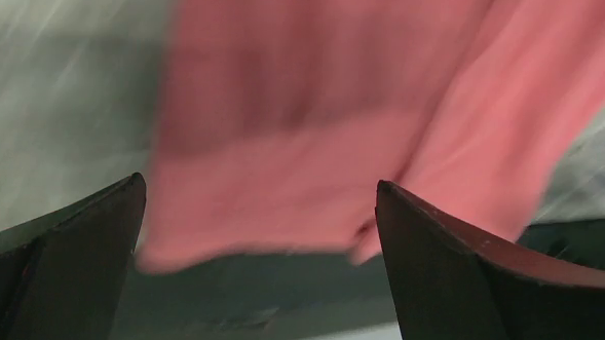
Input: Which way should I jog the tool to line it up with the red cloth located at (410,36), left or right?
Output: right
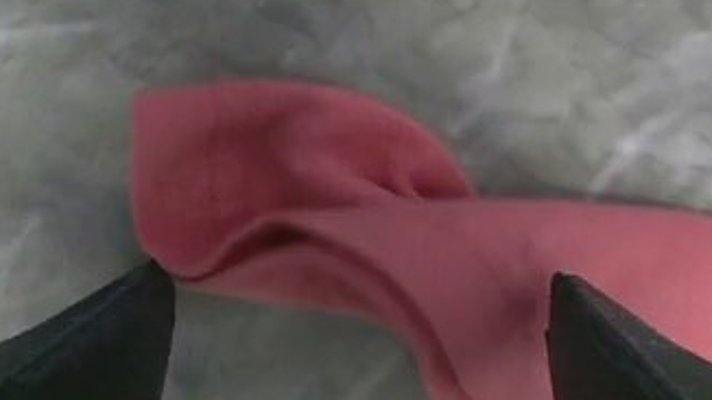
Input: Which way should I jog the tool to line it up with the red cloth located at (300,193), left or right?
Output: left
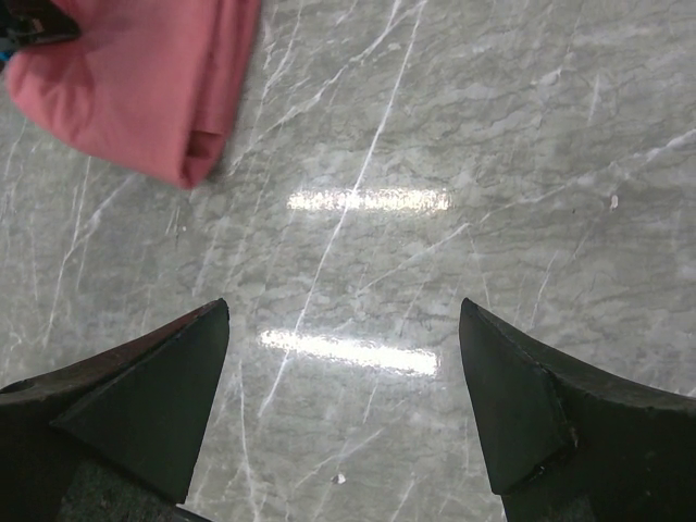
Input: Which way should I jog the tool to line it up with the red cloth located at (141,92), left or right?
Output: left
